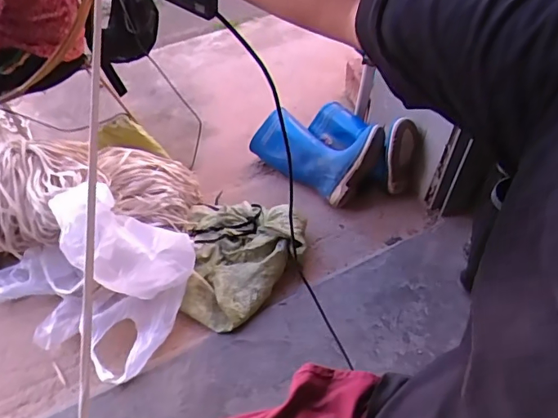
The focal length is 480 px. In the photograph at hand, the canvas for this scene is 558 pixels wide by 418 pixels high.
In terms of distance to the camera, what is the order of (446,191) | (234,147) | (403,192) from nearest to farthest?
1. (446,191)
2. (403,192)
3. (234,147)

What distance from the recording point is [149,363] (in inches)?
39.45

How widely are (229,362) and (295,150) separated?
1.694 ft

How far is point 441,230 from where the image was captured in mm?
1106

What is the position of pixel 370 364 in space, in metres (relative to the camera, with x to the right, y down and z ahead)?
(0.186, 0.317, 0.968)

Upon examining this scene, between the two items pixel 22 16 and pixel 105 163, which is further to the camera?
pixel 105 163

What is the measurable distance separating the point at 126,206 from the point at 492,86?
3.048ft

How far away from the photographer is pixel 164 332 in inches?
40.09

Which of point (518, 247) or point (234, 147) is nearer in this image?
point (518, 247)

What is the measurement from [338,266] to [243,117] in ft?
1.880

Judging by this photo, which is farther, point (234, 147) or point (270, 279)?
point (234, 147)

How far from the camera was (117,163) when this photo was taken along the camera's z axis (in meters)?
1.135

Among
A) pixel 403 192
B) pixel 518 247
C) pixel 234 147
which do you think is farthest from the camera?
pixel 234 147

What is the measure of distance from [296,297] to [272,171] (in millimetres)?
398

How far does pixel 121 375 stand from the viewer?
96.0 centimetres

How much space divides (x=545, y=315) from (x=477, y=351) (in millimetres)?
60

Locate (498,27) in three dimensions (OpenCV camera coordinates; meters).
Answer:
(0.137, -0.113, 0.296)

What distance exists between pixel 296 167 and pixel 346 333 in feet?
1.341

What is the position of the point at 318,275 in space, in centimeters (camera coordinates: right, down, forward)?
(8.9, 15.1, 108.2)

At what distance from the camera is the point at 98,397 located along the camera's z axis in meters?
0.954

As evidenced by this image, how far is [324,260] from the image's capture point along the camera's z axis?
1105 millimetres

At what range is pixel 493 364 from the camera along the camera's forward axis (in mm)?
285

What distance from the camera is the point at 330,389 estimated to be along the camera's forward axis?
53.8 centimetres
